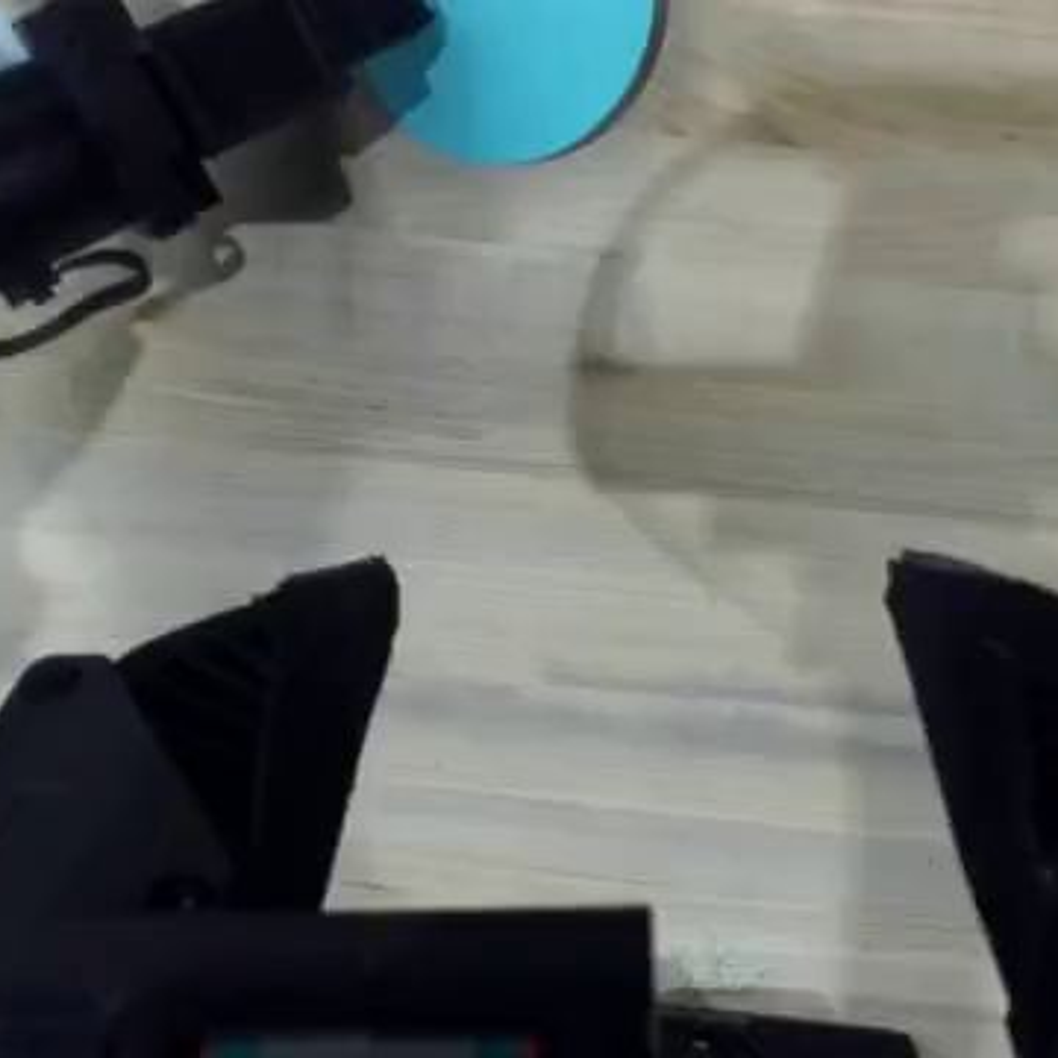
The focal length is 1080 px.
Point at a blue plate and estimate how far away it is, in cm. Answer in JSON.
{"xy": [521, 69], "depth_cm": 39.1}
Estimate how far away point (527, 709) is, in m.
0.46
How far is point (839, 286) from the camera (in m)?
0.41
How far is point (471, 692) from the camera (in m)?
0.46
